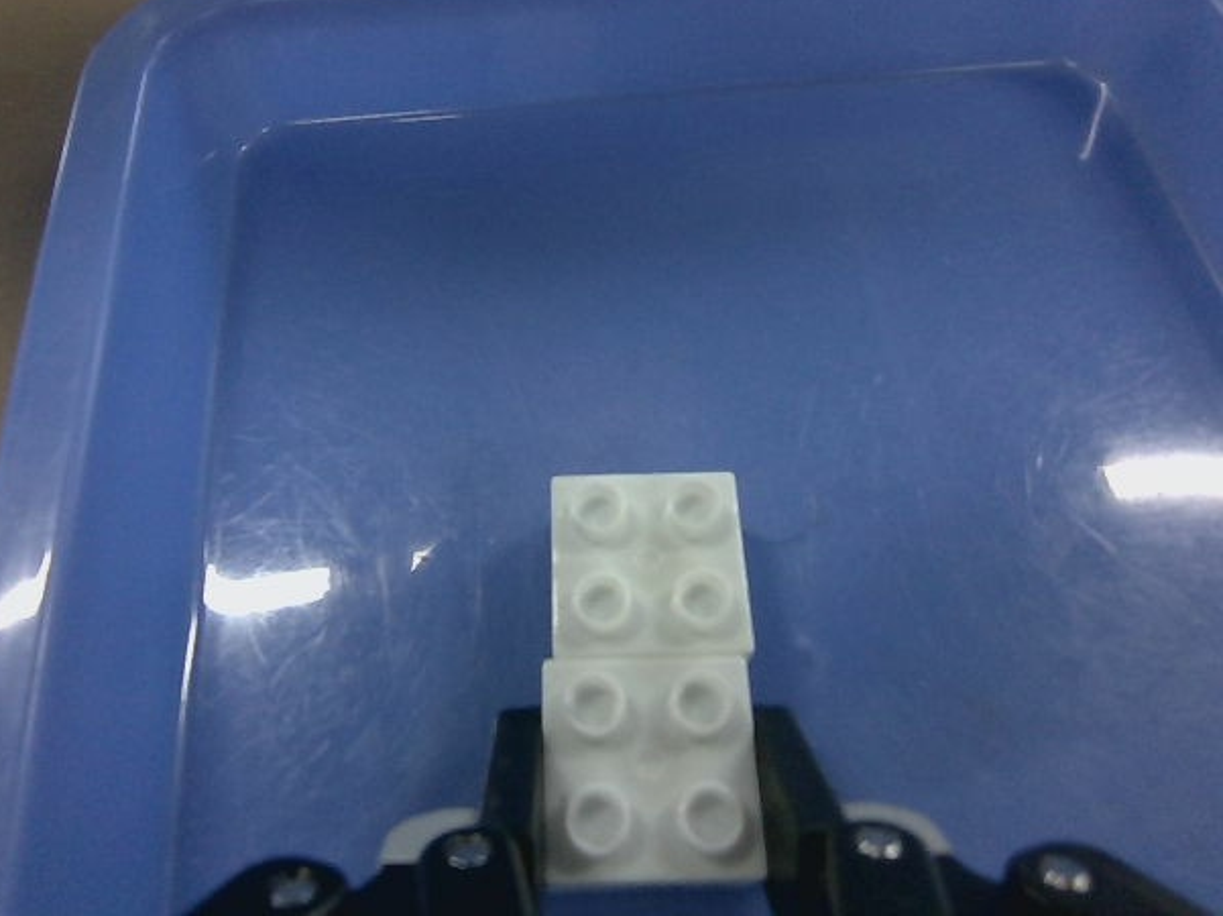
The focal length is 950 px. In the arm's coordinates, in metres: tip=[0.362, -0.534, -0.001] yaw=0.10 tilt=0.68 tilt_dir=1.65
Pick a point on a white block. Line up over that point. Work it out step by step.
White block: at (650, 581)
Where the gripper would land: (645, 768)
Error right in the picture ≈ 0.001 m
Error up in the picture ≈ 0.025 m
Picture right, in the arm's axes = (cos(yaw), sin(yaw)) = (cos(0.10), sin(0.10)) = (0.995, 0.100)
Picture up, in the arm's axes = (-sin(yaw), cos(yaw)) = (-0.100, 0.995)
Move = error right × picture right + error up × picture up = 0.001 × (0.995, 0.100) + 0.025 × (-0.100, 0.995) = (-0.002, 0.025) m
Target = tip + move = (0.362, -0.534) + (-0.002, 0.025) = (0.360, -0.509) m
Distance to move = √((-0.002)² + 0.025²) = 0.025 m
Lined up to begin with (within 0.02 m)? 0.025 ≥ 0.02, so no
